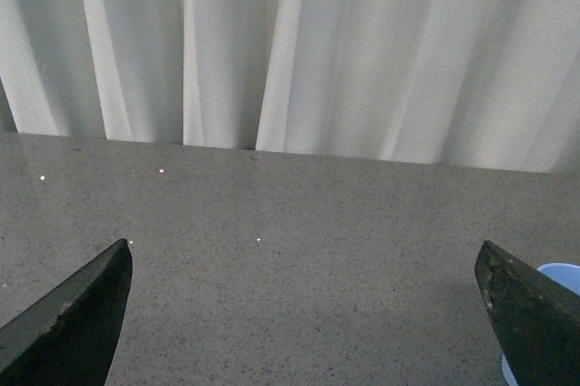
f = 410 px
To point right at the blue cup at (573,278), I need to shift 24 cm right and 17 cm down.
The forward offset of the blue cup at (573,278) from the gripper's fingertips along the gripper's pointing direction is 16 cm.
